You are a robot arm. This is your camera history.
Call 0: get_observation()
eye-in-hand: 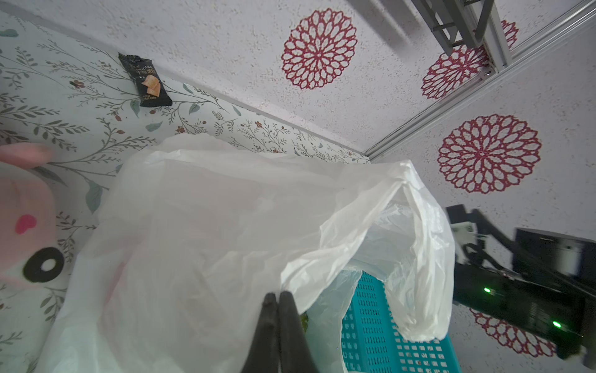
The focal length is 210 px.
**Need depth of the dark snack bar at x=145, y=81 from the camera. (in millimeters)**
The depth is 336mm.

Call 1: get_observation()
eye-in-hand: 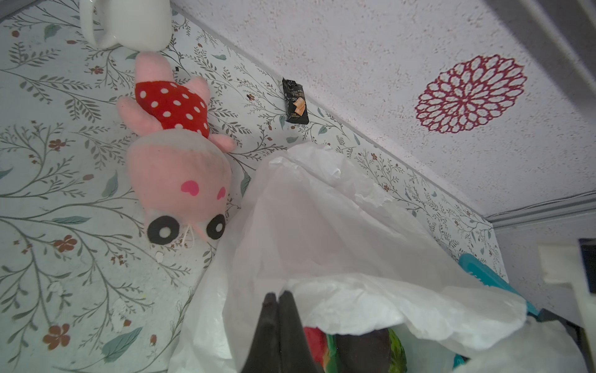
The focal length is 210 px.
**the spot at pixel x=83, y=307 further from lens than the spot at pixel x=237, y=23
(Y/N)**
N

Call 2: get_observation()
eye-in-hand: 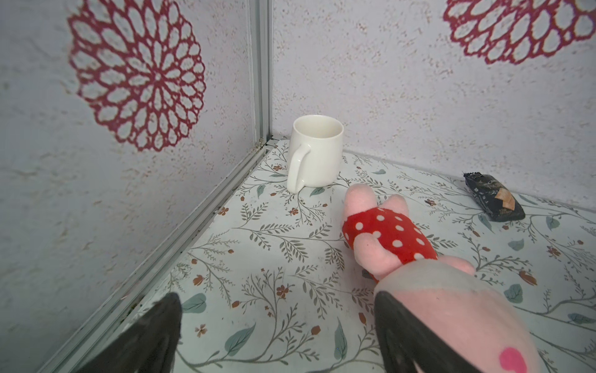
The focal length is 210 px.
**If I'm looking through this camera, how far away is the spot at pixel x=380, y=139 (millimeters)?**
434mm, roughly.

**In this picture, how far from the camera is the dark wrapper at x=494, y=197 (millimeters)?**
Estimated at 303mm.

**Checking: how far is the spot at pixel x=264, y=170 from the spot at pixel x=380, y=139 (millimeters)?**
roughly 252mm

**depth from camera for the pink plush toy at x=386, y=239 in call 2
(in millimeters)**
202mm, roughly.

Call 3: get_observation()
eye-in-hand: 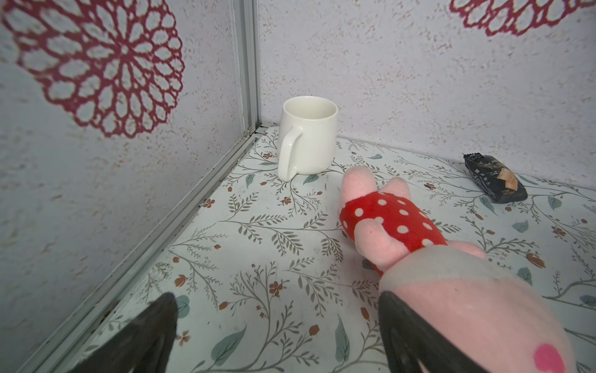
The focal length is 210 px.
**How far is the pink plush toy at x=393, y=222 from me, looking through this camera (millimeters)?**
It's 181mm away.

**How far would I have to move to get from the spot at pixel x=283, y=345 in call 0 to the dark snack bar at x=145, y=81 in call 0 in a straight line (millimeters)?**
It's about 405mm.

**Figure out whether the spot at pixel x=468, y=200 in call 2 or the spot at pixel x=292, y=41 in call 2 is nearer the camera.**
Closer: the spot at pixel x=468, y=200 in call 2

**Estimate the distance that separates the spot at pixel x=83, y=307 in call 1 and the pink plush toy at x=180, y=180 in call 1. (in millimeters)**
My estimate is 145mm.

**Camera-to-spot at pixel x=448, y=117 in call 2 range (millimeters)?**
Estimated at 367mm.

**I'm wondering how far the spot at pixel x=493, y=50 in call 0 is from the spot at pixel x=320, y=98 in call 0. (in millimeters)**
roughly 418mm

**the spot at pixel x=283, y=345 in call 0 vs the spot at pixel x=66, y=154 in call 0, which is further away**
My answer is the spot at pixel x=66, y=154 in call 0.

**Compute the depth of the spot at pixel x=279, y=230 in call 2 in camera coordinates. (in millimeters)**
Close to 288mm.

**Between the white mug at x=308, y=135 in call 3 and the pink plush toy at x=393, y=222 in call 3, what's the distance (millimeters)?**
approx 149mm

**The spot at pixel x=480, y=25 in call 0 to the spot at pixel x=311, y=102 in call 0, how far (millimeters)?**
I get 343mm.

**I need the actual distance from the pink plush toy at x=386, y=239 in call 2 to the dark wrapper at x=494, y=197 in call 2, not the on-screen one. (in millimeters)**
About 233mm, straight-line.

